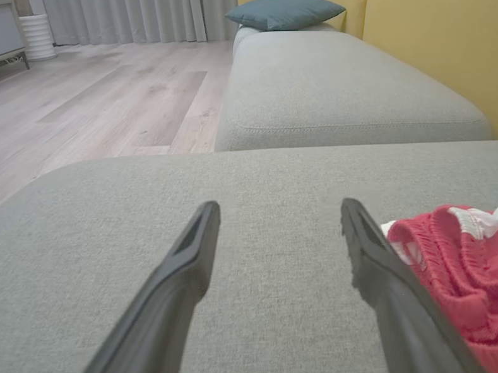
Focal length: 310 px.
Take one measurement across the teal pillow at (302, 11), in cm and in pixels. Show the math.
True size ≈ 64.8 cm
Edge pixels: (226, 14), (344, 10)
Size in the image = sqrt((344 - 226)^2 + (14 - 10)^2) = 118 px
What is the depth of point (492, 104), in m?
0.658
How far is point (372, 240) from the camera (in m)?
0.087
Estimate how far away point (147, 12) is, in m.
3.244
